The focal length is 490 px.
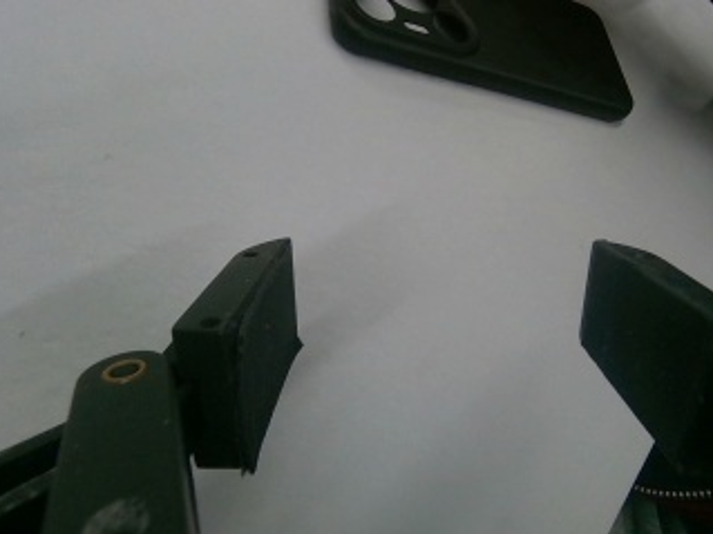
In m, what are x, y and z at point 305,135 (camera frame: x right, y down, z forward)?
(-0.018, -0.046, 0.172)

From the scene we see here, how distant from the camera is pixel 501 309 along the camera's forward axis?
172 mm

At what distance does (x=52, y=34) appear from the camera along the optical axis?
153 mm

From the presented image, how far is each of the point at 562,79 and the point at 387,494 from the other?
0.659ft

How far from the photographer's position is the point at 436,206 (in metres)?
0.180

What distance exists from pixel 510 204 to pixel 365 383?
0.326ft

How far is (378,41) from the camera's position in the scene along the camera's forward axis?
19.0 cm

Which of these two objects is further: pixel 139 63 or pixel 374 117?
pixel 374 117

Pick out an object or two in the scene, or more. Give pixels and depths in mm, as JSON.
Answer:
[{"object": "black case", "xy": [488, 43], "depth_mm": 216}]

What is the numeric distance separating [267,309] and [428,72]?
6.26 inches

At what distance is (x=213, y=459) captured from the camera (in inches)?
2.86

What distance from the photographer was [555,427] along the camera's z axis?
160mm

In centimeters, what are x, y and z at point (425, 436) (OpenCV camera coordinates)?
(2.1, 5.1, 14.3)

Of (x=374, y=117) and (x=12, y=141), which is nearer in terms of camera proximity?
(x=12, y=141)

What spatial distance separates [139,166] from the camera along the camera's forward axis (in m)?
0.146

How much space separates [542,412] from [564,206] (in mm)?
93

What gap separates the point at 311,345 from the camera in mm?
143

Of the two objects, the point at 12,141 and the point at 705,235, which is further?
the point at 705,235
